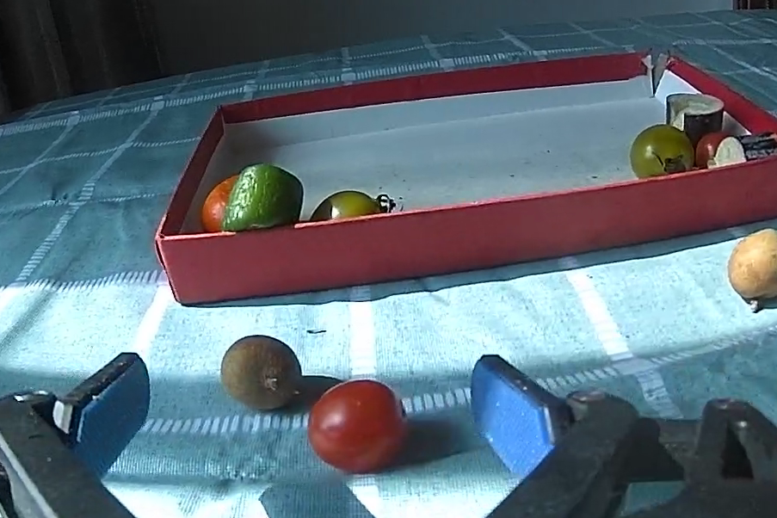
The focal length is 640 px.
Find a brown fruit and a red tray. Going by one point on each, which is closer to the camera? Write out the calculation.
Brown fruit: at (258, 373), depth ≈ 20.0 cm
Red tray: at (507, 163), depth ≈ 35.5 cm
Comparison: 20.0 < 35.5
Closer to the camera: brown fruit
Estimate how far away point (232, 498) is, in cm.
17.0
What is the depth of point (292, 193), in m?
0.263
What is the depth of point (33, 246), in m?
0.354
